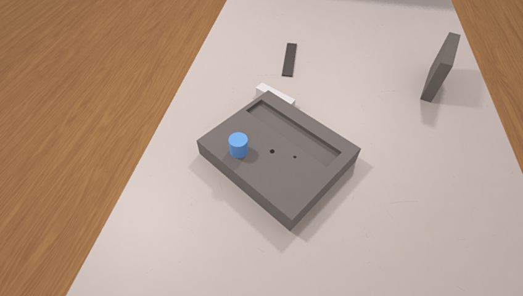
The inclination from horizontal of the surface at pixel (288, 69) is 0°.
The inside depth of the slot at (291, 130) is 7 mm.
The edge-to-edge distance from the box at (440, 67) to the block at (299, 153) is 179 mm.
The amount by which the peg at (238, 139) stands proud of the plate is 23 mm.
